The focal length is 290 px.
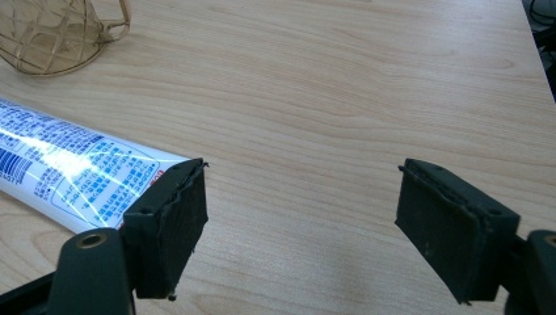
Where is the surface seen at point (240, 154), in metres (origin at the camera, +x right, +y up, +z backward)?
(-0.022, 0.002, -0.168)

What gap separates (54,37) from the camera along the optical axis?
0.636 feet

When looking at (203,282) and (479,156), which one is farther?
(479,156)

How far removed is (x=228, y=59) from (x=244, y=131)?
74mm

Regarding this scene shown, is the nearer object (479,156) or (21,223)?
(21,223)

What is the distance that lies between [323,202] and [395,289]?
5.1 centimetres

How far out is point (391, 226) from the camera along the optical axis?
143 mm

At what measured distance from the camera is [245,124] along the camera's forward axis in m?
0.182

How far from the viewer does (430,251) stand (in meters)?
0.081

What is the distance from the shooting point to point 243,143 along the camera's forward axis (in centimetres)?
17.3

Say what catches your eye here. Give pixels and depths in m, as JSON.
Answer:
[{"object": "toothpaste tube", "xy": [71, 175], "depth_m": 0.134}]

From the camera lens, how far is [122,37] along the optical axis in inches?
8.79

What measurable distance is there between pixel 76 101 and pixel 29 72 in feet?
0.162

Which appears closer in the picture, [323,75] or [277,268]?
[277,268]

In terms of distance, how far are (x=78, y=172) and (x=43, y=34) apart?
121 mm

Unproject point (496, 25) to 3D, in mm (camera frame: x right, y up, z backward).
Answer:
(190, 114, -245)

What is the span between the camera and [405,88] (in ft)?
0.657

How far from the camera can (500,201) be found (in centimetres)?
15.1
